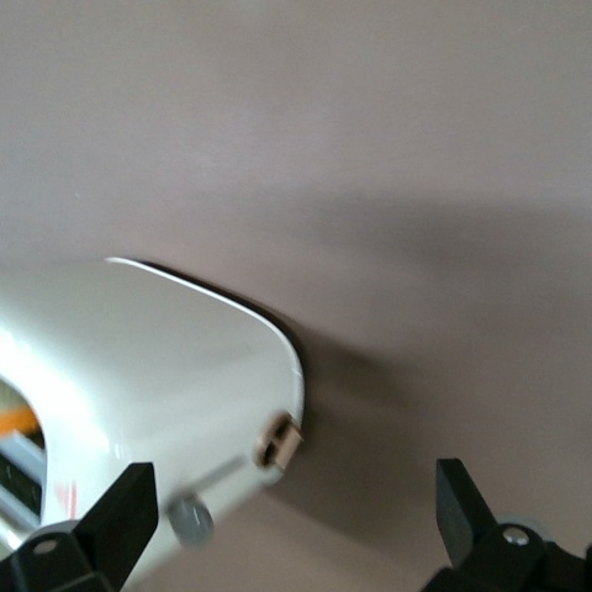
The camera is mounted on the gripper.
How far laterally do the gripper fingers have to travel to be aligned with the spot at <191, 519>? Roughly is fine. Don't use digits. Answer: Left: six centimetres.
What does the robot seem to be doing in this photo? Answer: It seems to be reaching towards the controls on a white appliance that looks like a toaster.
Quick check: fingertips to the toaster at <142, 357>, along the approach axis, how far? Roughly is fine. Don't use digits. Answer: Ten centimetres.
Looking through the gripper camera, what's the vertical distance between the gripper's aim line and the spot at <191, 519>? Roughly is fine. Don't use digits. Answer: Down: six centimetres.
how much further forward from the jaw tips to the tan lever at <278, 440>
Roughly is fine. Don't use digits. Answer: Fifteen centimetres.
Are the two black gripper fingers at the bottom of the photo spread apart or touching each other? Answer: They are spread apart.
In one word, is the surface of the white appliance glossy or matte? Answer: Glossy
